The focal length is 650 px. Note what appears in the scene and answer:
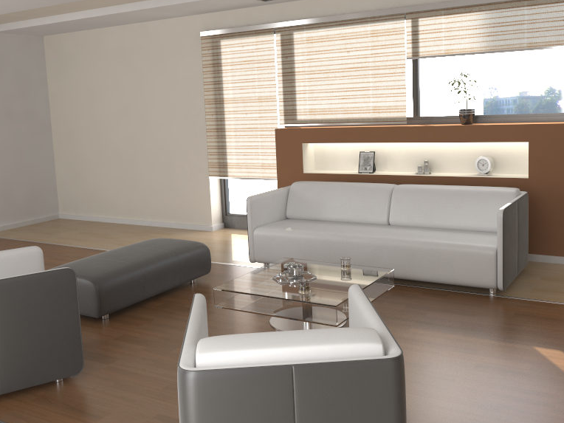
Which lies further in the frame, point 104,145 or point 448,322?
point 104,145

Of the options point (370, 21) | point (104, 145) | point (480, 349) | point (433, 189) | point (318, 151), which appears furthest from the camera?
point (104, 145)

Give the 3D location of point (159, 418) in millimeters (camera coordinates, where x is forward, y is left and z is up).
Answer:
(3220, 599, -1005)

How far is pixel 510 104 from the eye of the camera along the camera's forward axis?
6.02m

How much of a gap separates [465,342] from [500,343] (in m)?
0.20

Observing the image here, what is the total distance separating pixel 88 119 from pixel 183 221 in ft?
6.52

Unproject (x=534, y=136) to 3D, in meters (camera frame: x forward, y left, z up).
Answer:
(5.63, -2.17, 0.64)

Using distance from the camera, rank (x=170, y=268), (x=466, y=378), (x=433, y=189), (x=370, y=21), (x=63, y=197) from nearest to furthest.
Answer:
(x=466, y=378) < (x=170, y=268) < (x=433, y=189) < (x=370, y=21) < (x=63, y=197)

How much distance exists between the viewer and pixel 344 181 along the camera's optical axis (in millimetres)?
6643

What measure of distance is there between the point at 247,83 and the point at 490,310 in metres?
3.78

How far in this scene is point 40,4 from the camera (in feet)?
20.1

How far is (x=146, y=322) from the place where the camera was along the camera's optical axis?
4628mm

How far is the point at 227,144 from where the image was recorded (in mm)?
7426

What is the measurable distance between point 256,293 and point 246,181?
3.65 m

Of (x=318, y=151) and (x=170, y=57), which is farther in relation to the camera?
(x=170, y=57)

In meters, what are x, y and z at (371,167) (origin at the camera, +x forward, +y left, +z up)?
(6.57, -0.90, 0.44)

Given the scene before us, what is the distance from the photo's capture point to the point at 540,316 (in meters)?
4.42

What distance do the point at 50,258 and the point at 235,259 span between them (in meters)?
1.96

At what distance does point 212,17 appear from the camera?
726 centimetres

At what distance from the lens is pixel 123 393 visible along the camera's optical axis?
138 inches

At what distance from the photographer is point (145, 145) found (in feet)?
26.6

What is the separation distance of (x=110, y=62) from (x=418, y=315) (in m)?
5.45
